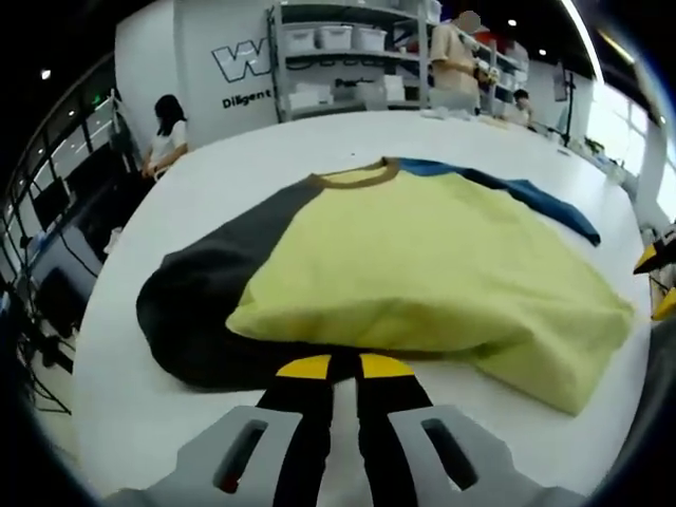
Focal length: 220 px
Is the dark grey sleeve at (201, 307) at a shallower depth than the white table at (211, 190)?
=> yes
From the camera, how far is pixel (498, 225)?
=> 0.207 metres
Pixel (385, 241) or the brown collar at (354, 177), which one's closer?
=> pixel (385, 241)
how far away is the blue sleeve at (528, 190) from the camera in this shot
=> 0.245 metres
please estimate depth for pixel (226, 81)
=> 1.577 metres
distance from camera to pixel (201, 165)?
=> 0.489 metres
